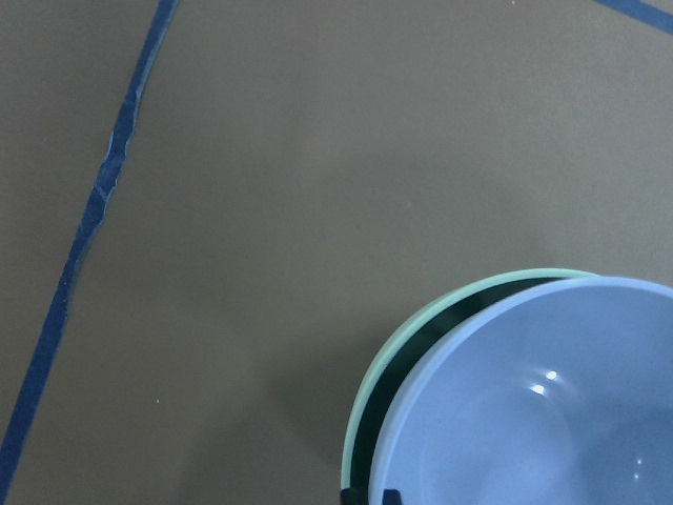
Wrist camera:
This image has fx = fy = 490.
| the spot at (670, 211) z-depth | 24.9 centimeters |
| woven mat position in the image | no woven mat visible |
| the blue bowl seen at (548, 410) distance to camera | 19.8 centimeters |
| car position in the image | car not visible |
